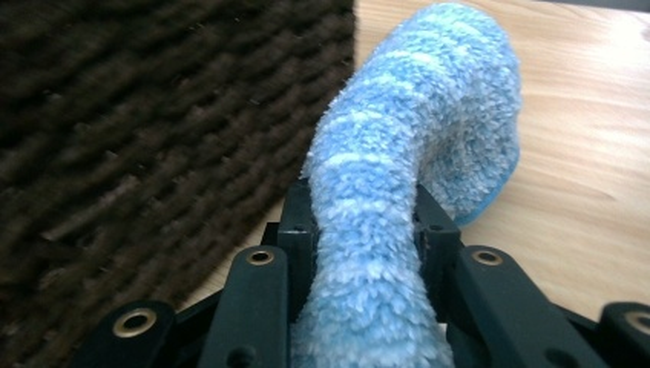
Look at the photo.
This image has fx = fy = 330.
How far away from the viewer does the sock @ (430, 115) sit?
1: 8.9 centimeters 2: 16.4 centimeters
1: 8.9 centimeters

I need to know which of the spot at (296, 244) and the spot at (339, 36) is farther from the camera.
1: the spot at (296, 244) 2: the spot at (339, 36)
2: the spot at (339, 36)

how far away is the spot at (546, 42) from the camera in this shot
1: 22.4 centimeters 2: 10.2 centimeters
1: 22.4 centimeters

